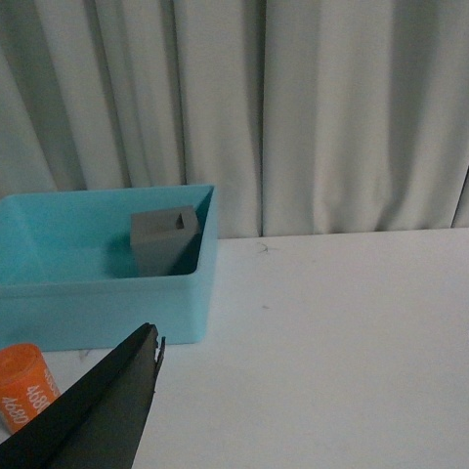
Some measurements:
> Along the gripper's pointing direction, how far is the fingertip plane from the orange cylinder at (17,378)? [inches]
Roughly 5.5 in
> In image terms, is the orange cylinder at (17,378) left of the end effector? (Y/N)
Y
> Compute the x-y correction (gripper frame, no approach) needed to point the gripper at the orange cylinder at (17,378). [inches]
Left 8.5 in, then down 7.4 in
